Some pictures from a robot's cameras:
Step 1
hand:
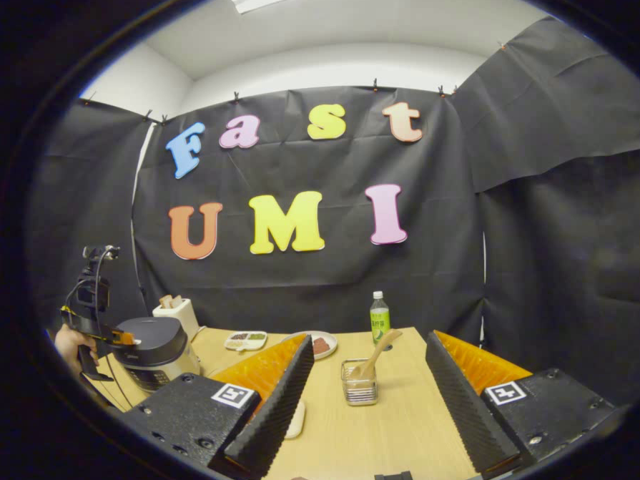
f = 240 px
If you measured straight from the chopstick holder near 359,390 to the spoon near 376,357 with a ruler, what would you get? 9.5 cm
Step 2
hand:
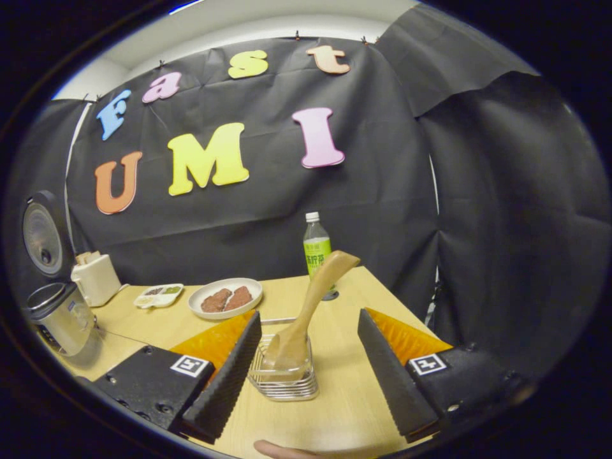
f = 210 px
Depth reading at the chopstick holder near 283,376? 14.7 cm
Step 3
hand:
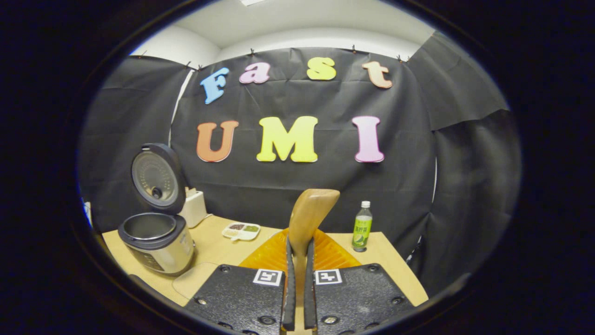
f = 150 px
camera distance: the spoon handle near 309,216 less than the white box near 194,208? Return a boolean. true
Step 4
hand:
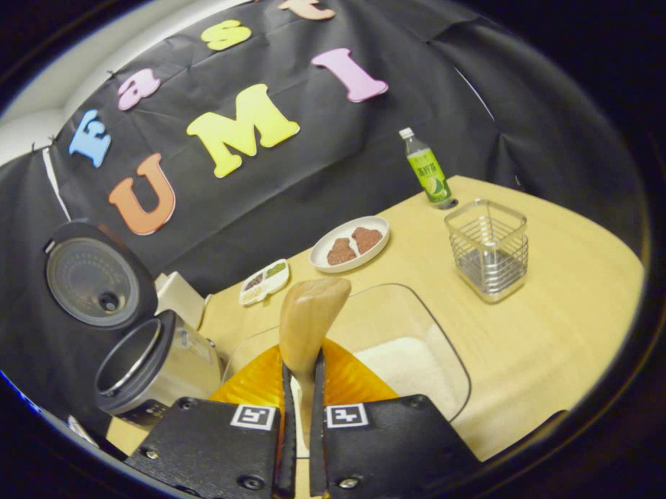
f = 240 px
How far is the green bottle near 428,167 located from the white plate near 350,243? 28.3 cm
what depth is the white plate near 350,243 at 57.8 cm
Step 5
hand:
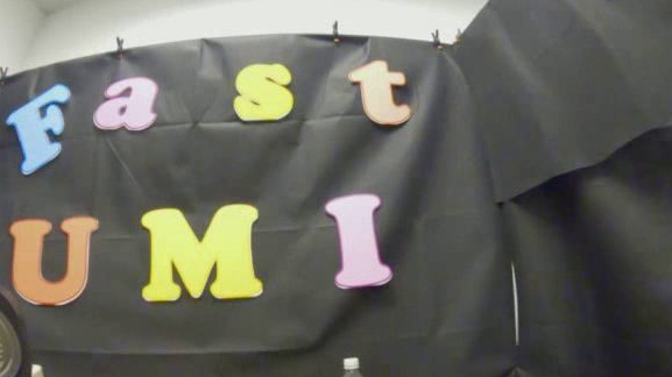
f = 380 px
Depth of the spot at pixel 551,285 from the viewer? 83.4 cm
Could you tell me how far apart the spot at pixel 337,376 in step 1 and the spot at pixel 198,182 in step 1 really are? 111.9 cm
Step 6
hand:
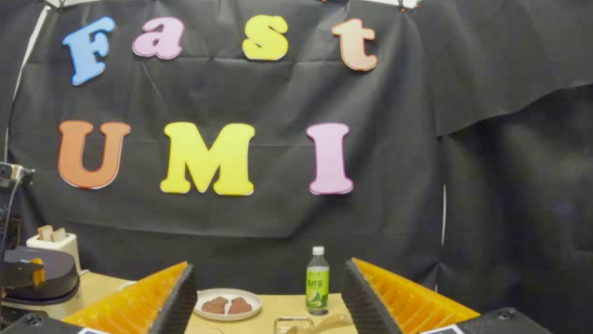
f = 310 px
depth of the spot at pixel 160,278 12.4 cm
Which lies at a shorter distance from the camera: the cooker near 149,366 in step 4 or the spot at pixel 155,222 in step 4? the cooker near 149,366 in step 4
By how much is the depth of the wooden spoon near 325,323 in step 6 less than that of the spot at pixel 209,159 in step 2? 27.7 cm
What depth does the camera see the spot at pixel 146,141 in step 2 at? 61.5 cm
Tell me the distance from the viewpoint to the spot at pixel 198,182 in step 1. 102.5 cm
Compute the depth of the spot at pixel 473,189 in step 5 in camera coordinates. 108.8 cm
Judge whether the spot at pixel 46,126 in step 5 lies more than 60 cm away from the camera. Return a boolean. true
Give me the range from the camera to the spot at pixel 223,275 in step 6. 100.3 cm
